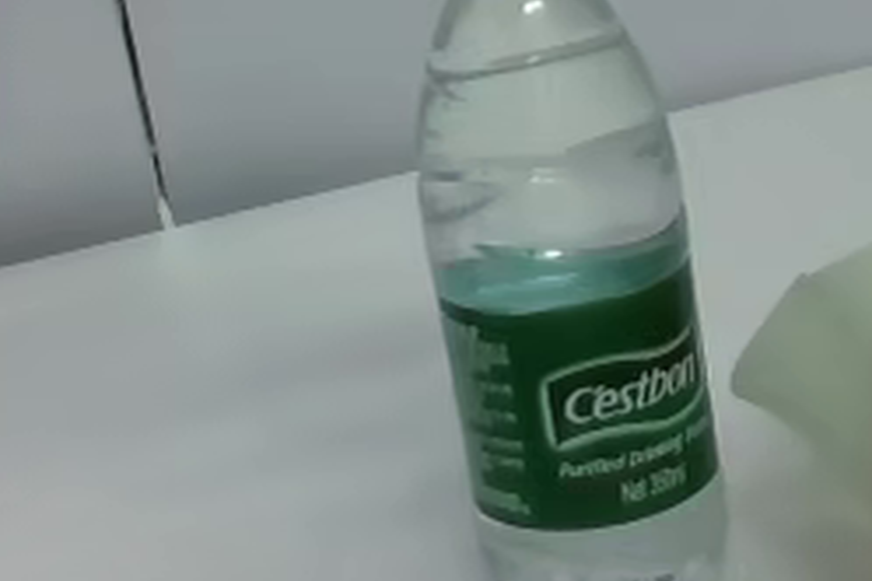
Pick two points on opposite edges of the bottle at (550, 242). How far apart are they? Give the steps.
Physical size ≈ 5.8 cm
Opposite edges: (431, 262), (683, 220)
Size in pixels = √((683 − 431)² + (262 − 220)²) = 255 px
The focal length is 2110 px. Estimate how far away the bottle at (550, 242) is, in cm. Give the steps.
Depth = focal length × physical size / size in pixels = 2110 × 5.8 / 255 = 48.0 cm
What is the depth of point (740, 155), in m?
0.844
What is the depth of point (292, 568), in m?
0.547
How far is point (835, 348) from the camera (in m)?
0.513
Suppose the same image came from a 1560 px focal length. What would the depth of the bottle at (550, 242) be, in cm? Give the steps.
Depth = focal length × physical size / size in pixels = 1560 × 5.8 / 255 = 35.5 cm
